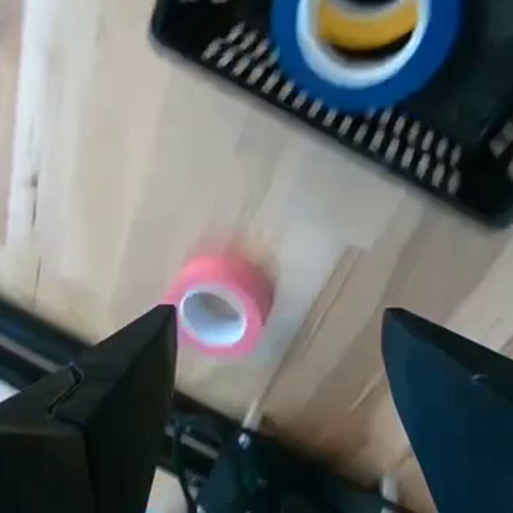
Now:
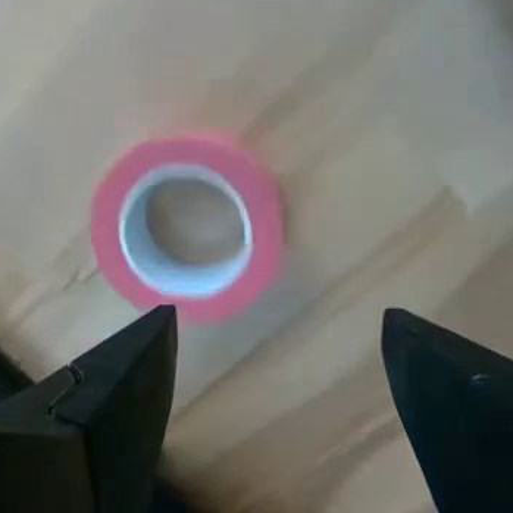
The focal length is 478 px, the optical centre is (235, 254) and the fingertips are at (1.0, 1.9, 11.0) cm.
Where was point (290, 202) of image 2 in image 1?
[269, 274]
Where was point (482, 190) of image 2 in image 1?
[370, 240]
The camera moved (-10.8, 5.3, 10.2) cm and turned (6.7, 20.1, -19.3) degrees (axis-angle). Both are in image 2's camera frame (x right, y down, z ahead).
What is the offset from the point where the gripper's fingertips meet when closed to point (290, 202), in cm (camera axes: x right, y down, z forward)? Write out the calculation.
Match in image 1: (269, 274)
Lens distortion: small
Corrected for the turn = (269, 274) rotated by (-6.7, -20.1, 19.3) degrees = (81, 313)
Shift in x = 81 - 290 = -209 px
Pixels from centre = 81 - 235 = -154 px
Depth = (focal length · move right - pixels from centre · move ahead) / shift = (478 · (-10.8) - (-154) · 10.2) / (-209) = (-5162.4 - (-1570.8)) / (-209) = -3591.6 / (-209) = 17.2 cm
Right of the camera = (x - centre x) · depth / focal length = (290 - 235) · 17.2 / 478 = 2.0 cm
Down from the camera = (y - centre y) · depth / focal length = (202 - 254) · 17.2 / 478 = -1.9 cm
Offset = (right, down, depth) - fingertips = (2.0, -1.9, 17.2) - (1.0, 1.9, 11.0) = (1.0, -3.8, 6.2) cm
If I closed now, would that point be between the fingertips? no
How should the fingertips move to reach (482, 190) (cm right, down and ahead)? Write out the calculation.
Match in image 1: (370, 240)
Lens distortion: small
Corrected for the turn = (370, 240) rotated by (-6.7, -20.1, 19.3) degrees = (190, 312)
Shift in x = 190 - 482 = -292 px
Pixels from centre = 190 - 235 = -45 px
Depth = (focal length · move right - pixels from centre · move ahead) / shift = (478 · (-10.8) - (-45) · 10.2) / (-292) = (-5162.4 - (-459)) / (-292) = -4703.4 / (-292) = 16.1 cm
Right of the camera = (x - centre x) · depth / focal length = (482 - 235) · 16.1 / 478 = 8.3 cm
Down from the camera = (y - centre y) · depth / focal length = (190 - 254) · 16.1 / 478 = -2.2 cm
Offset = (right, down, depth) - fingertips = (8.3, -2.2, 16.1) - (1.0, 1.9, 11.0) = (7.3, -4.1, 5.1) cm
If I closed now, would that point be between the fingertips? no
